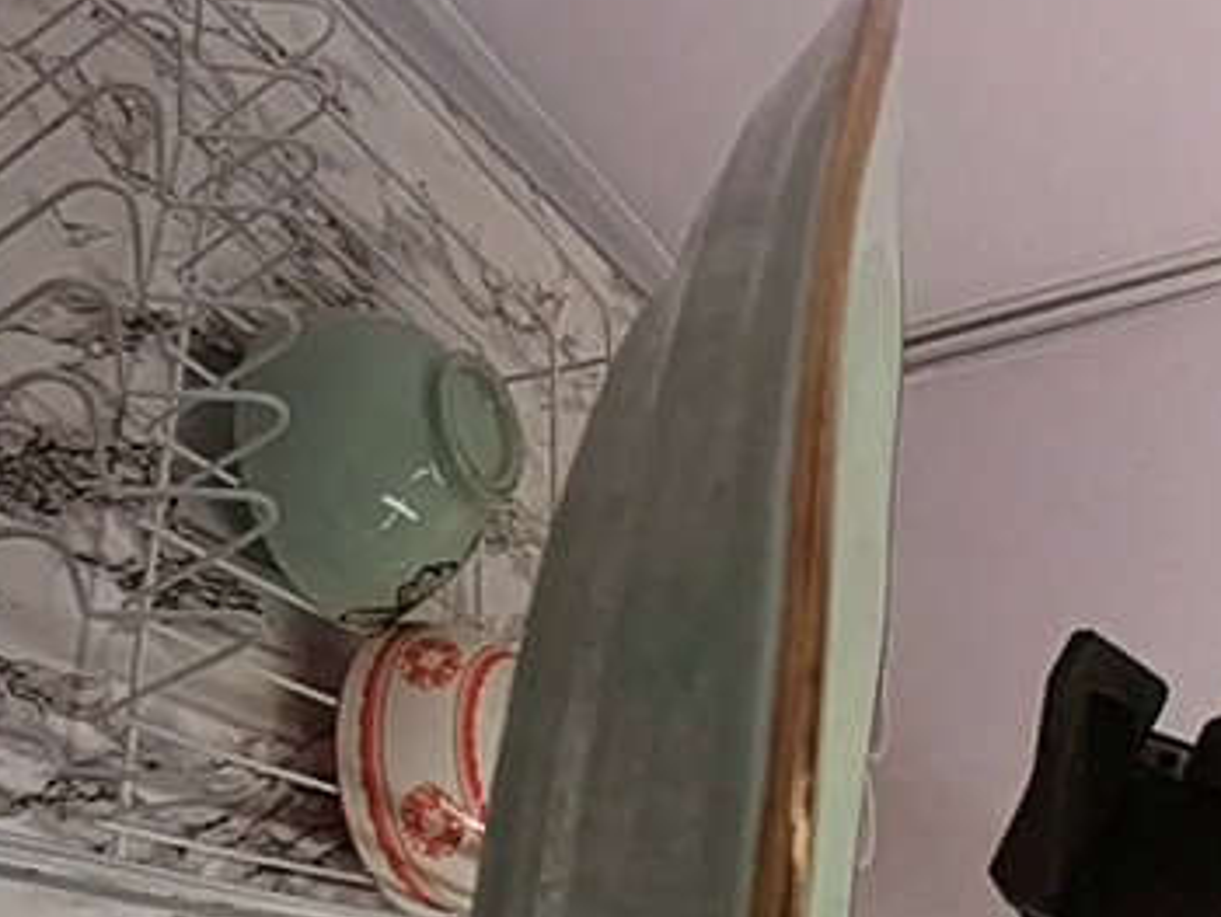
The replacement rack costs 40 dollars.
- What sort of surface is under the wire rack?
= A marble-patterned surface
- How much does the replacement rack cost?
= The replacement rack costs 40 dollars.
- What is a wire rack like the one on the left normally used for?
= It is normally used for holding dishes while they drain and dry.
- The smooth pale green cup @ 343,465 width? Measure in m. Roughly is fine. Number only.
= 0.10
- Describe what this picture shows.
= A large green dish with a brown rim is seen close up from the side, with a green bowl and a red-and-white patterned piece in a wire rack behind it.
